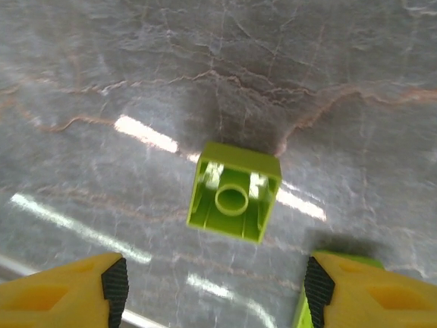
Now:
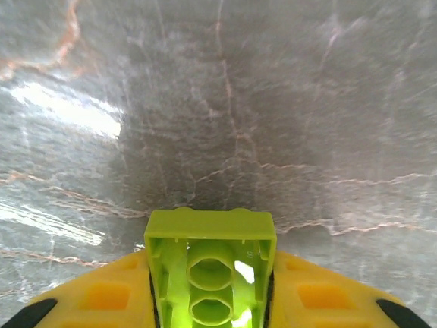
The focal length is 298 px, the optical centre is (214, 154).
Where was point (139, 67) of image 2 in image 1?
[314, 168]
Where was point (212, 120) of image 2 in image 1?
[352, 198]
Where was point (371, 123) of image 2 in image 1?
out of view
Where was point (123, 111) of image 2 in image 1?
[299, 189]
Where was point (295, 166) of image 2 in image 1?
[401, 229]
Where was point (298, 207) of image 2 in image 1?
[400, 255]
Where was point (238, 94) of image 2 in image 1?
[370, 185]
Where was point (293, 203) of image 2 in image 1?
[397, 252]
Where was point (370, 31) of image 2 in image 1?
out of view
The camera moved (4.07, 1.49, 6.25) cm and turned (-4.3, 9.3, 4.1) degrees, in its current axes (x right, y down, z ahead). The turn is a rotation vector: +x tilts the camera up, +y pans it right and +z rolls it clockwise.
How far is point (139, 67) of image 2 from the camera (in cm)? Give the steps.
In image 1: (314, 168)
Lens distortion: small
Without the rotation = (314, 168) rotated by (4.3, -9.3, -4.1) degrees = (262, 140)
Disparity in x = 262 - 139 = 123 px
Pixels from centre = 262 - 214 = 48 px
Depth = (focal length * move right - pixels from centre * move ahead) / disparity = (298 * 4.07 - 48 * 6.25) / 123 = (1212.86 - 300) / 123 = 912.86 / 123 = 7.4 cm
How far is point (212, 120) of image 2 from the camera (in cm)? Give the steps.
In image 1: (352, 198)
Lens distortion: small
Without the rotation = (352, 198) rotated by (4.3, -9.3, -4.1) degrees = (298, 166)
Disparity in x = 298 - 212 = 86 px
Pixels from centre = 298 - 214 = 84 px
Depth = (focal length * move right - pixels from centre * move ahead) / disparity = (298 * 4.07 - 84 * 6.25) / 86 = (1212.86 - 525) / 86 = 687.86 / 86 = 8.0 cm
